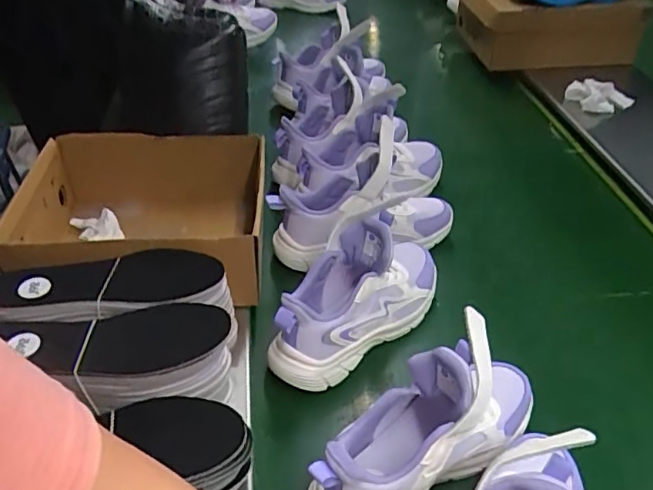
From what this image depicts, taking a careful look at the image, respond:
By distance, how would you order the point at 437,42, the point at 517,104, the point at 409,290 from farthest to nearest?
the point at 437,42 → the point at 517,104 → the point at 409,290

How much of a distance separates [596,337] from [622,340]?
30mm

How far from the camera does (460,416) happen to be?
42.3 centimetres

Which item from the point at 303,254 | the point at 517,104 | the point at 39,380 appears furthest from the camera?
the point at 517,104

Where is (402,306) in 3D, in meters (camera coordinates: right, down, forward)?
(0.082, 0.066, 0.609)

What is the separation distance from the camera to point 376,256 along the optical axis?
58.4cm

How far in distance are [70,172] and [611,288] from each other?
27.12 inches

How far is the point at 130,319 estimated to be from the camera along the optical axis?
51.2 centimetres

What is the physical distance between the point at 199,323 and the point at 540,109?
736 mm

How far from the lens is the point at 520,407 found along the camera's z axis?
1.701ft

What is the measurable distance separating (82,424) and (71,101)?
1053 mm

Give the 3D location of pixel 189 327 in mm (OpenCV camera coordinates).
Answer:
(-123, 74, 514)

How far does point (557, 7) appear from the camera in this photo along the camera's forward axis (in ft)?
3.402

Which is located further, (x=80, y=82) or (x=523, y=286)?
(x=80, y=82)

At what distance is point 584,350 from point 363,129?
38.6 cm

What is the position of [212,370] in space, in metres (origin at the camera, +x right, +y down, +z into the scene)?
(-0.099, 0.109, 0.495)

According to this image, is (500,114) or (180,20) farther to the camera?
(500,114)

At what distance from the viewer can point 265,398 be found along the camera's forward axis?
1.902 feet

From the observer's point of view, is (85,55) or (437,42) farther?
(437,42)

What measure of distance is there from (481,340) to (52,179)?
535 millimetres

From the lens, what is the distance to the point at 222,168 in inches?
28.90

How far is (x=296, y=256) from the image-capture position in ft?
2.306

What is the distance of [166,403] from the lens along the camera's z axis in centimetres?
47.9
